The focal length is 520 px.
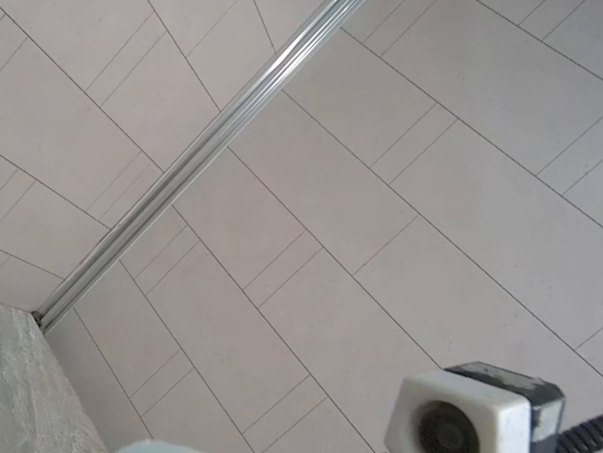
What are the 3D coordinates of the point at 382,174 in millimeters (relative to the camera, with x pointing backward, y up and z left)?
(-847, 65, -104)

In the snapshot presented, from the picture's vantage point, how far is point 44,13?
0.57 metres

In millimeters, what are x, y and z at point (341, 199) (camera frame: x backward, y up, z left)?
(-846, 33, -48)

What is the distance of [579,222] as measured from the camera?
2.573 ft

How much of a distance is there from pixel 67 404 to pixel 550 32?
0.83 m

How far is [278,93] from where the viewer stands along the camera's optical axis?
92.0 cm

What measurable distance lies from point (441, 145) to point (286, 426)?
43.1 centimetres

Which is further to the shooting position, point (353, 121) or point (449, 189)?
point (353, 121)

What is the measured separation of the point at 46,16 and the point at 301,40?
0.45 m

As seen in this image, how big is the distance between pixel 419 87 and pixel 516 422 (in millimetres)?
752

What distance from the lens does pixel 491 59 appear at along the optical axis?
0.87 metres

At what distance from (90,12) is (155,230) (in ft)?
1.21

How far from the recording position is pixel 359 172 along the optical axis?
0.85 m

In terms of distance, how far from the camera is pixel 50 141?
2.208 feet

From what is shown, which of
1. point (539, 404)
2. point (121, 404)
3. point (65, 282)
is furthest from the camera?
point (65, 282)

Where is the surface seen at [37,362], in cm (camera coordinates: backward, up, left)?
(-70.7, -19.2, 39.7)

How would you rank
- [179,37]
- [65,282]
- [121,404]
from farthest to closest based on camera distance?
[65,282] → [121,404] → [179,37]

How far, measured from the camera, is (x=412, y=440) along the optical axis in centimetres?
18.3

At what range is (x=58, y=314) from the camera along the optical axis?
33.90 inches

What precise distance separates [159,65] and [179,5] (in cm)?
7.8

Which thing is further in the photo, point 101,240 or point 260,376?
point 101,240

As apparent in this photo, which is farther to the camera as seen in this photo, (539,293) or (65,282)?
(65,282)

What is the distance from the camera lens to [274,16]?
33.91 inches
